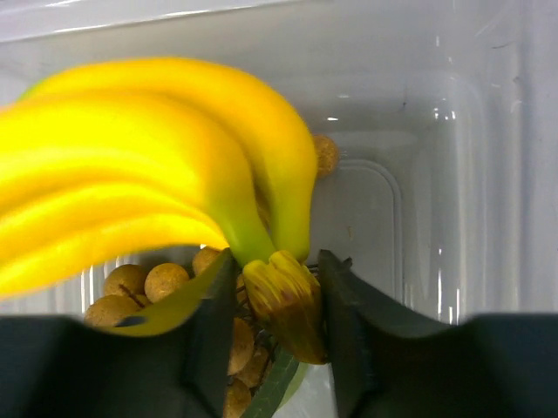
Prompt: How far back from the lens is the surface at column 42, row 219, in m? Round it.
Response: 0.14 m.

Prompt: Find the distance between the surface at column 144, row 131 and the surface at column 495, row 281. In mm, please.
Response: 190 mm.

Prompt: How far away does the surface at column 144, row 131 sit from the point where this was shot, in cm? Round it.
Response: 12 cm.

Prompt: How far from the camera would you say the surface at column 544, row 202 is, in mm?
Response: 178 mm.

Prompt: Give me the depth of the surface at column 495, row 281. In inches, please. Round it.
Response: 7 in.

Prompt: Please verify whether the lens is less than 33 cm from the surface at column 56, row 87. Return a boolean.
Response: True

